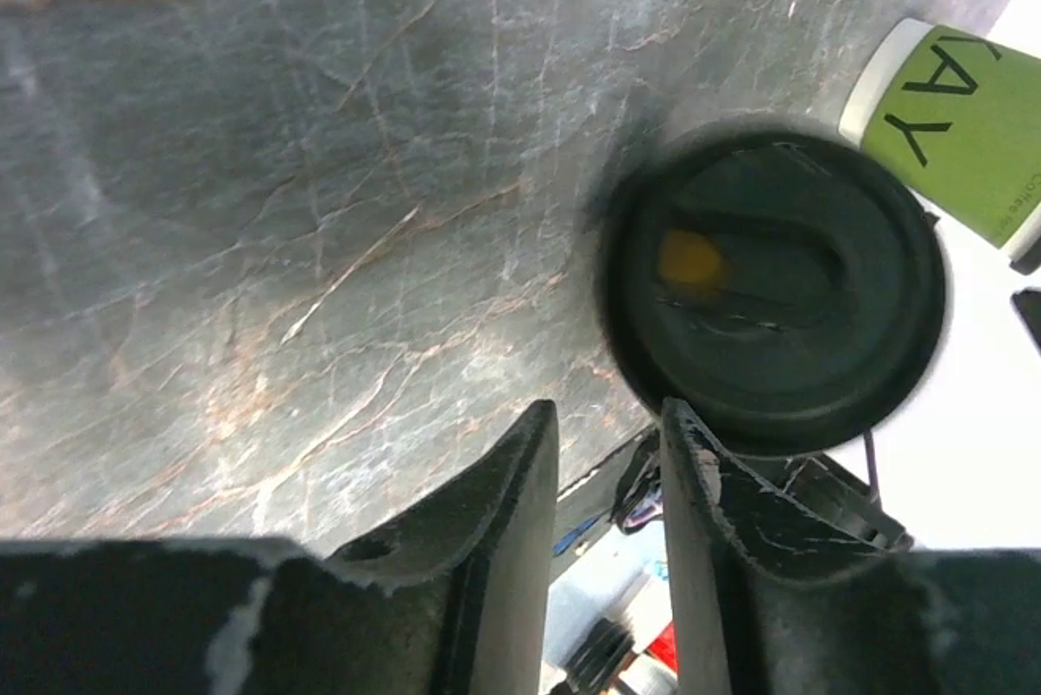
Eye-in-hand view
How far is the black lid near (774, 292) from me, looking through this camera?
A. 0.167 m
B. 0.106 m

A

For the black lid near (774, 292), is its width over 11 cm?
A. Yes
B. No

B

